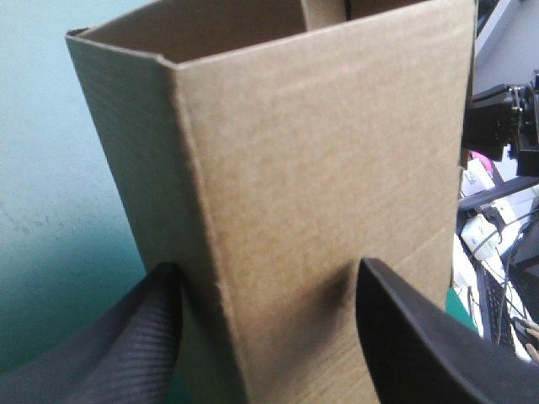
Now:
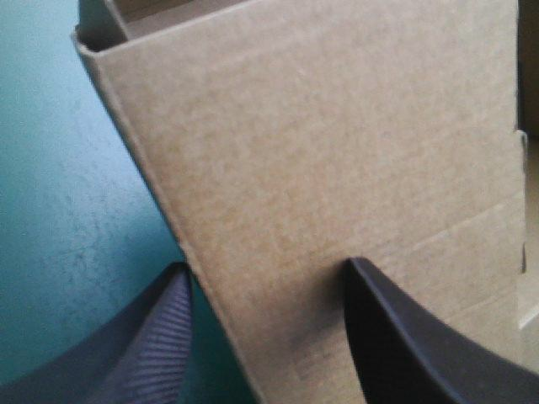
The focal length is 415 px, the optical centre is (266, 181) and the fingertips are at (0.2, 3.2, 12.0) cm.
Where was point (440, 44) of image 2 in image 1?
[428, 89]
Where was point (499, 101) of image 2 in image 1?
[453, 140]
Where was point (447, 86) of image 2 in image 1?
[428, 125]
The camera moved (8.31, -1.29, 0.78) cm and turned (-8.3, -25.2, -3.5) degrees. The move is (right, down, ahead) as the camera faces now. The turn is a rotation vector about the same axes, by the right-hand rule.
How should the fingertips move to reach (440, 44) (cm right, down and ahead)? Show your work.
Match in image 1: (428, 89)
Lens distortion: small
Without the rotation = (428, 89) rotated by (8.3, 25.2, 3.5) degrees = (735, -4)
Parallax in x = 735 - 440 = 295 px
Pixels from centre = 735 - 266 = 469 px
Depth = (focal length · move right - pixels from centre · move ahead) / parallax = (415 · 8.31 - 469 · 0.78) / 295 = (3448.65 - 365.82) / 295 = 3082.83 / 295 = 10.5 cm
Right of the camera = (x - centre x) · depth / focal length = (440 - 266) · 10.5 / 415 = 4.4 cm
Down from the camera = (y - centre y) · depth / focal length = (44 - 181) · 10.5 / 415 = -3.5 cm
From the fingertips = (right, down, depth) - fingertips = (4.4, -3.5, 10.5) - (0.2, 3.2, 12.0) = (4.2, -6.7, -1.5) cm
If I closed now, would that point be between the fingertips? no
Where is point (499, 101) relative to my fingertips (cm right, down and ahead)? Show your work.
Match in image 1: (453, 140)
Lens distortion: small
Without the rotation = (453, 140) rotated by (8.3, 25.2, 3.5) degrees = (770, 71)
Parallax in x = 770 - 499 = 271 px
Pixels from centre = 770 - 266 = 504 px
Depth = (focal length · move right - pixels from centre · move ahead) / parallax = (415 · 8.31 - 504 · 0.78) / 271 = (3448.65 - 393.12) / 271 = 3055.53 / 271 = 11.3 cm
Right of the camera = (x - centre x) · depth / focal length = (499 - 266) · 11.3 / 415 = 6.3 cm
Down from the camera = (y - centre y) · depth / focal length = (101 - 181) · 11.3 / 415 = -2.2 cm
From the fingertips = (right, down, depth) - fingertips = (6.3, -2.2, 11.3) - (0.2, 3.2, 12.0) = (6.1, -5.4, -0.7) cm
If I closed now, would that point be between the fingertips? no
